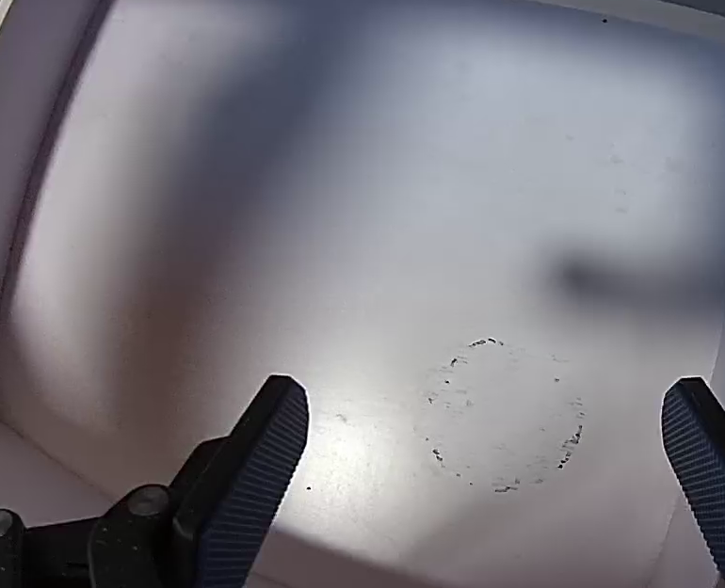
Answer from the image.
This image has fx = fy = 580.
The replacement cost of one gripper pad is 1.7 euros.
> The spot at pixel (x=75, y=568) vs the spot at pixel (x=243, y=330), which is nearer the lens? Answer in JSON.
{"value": "spot at pixel (x=75, y=568)"}
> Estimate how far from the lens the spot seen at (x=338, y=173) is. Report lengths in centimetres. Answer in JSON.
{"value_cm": 27.9}
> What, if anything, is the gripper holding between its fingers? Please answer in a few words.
Nothing at all
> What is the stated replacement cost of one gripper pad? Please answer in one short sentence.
The replacement cost of one gripper pad is 1.7 euros.
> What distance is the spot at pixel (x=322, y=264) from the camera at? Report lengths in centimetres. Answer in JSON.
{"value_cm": 27.8}
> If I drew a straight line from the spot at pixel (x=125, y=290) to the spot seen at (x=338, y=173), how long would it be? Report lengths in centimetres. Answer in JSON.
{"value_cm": 14.2}
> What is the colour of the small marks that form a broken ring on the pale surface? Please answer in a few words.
Black or dark grey
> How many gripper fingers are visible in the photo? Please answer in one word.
Two
